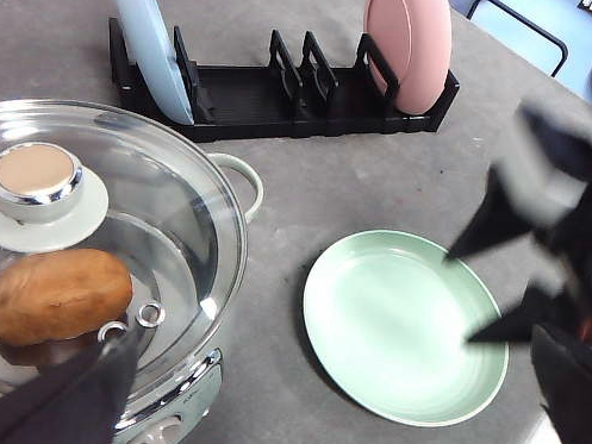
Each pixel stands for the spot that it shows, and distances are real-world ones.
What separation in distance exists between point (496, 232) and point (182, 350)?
0.225 m

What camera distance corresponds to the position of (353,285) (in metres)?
0.542

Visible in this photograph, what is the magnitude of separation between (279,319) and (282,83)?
32.3 cm

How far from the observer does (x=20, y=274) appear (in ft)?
1.227

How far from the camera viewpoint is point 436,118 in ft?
2.343

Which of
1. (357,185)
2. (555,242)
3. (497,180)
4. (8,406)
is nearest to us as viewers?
(8,406)

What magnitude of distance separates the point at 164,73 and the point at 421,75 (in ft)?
0.956

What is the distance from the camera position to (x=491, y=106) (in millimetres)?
808

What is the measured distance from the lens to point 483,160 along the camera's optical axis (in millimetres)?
721

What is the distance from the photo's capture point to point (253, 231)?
565mm

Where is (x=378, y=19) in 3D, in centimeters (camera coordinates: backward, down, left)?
(-68.2, -25.9, -10.5)

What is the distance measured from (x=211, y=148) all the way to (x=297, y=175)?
4.02 inches

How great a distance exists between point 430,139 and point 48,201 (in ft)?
1.759

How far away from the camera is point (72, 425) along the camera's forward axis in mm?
91

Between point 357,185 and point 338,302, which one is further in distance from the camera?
point 357,185

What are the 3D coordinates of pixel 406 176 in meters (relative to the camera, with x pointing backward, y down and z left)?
(-0.667, -0.057, -0.138)

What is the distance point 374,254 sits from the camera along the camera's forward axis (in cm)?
57.3

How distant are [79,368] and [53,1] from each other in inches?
30.26

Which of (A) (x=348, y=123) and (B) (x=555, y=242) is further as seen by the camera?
(A) (x=348, y=123)

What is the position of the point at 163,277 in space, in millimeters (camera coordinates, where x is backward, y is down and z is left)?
(-472, 47, 111)

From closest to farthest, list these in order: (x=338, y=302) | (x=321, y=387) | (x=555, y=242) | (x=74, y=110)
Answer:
1. (x=555, y=242)
2. (x=74, y=110)
3. (x=321, y=387)
4. (x=338, y=302)

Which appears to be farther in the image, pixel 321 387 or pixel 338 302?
pixel 338 302

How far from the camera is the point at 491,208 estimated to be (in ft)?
1.214
